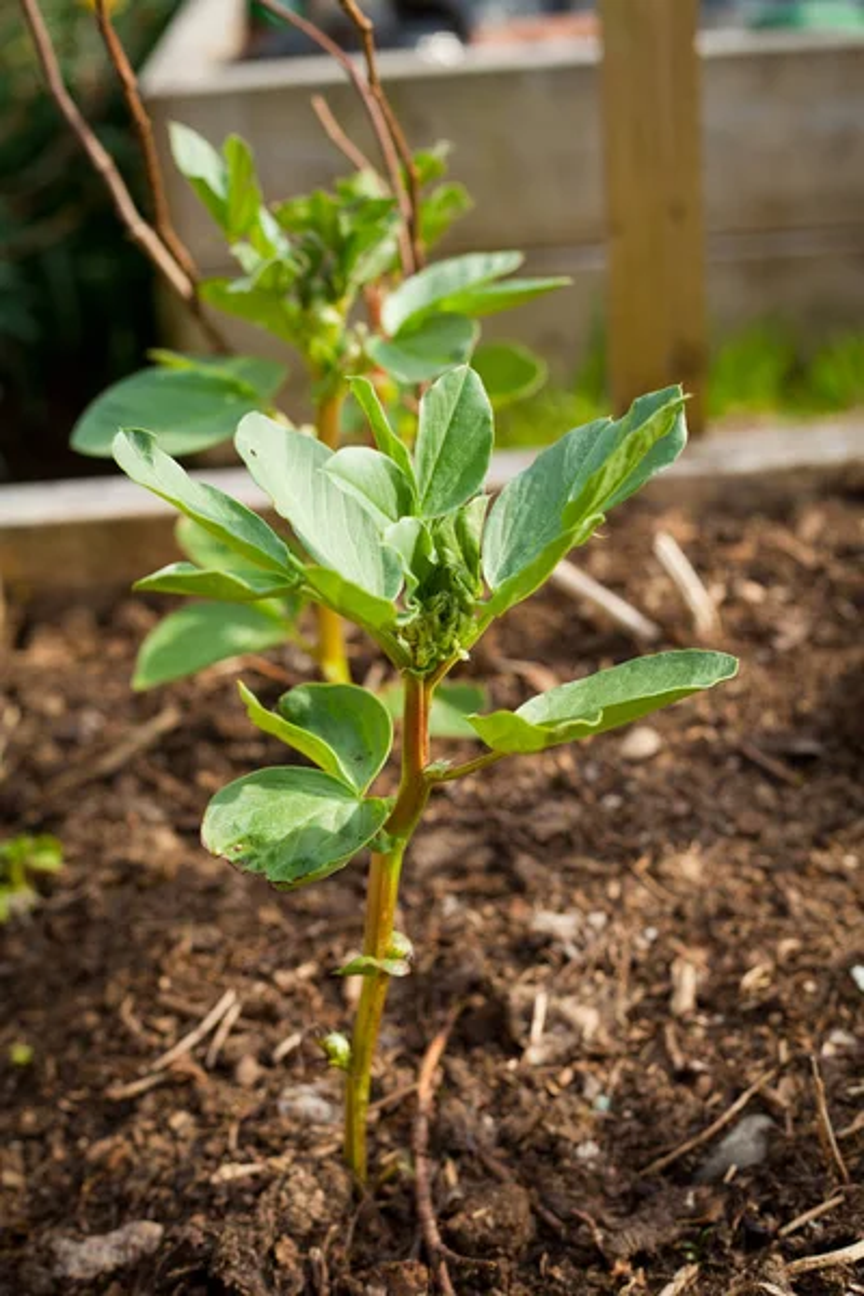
Can you estimate how long the green leaf at <603, 700> is (inches)? Number only. -> 2.1
camera to the plant stem at <385, 912> distance pls
[inches] Number only. -> 20.9
I need the length of the plant stem at <385, 912>. [inches] Number only. -> 4.4
I'd like the real length of the small pebble in soil at <104, 1251>, please. [inches] Number only. -> 1.1
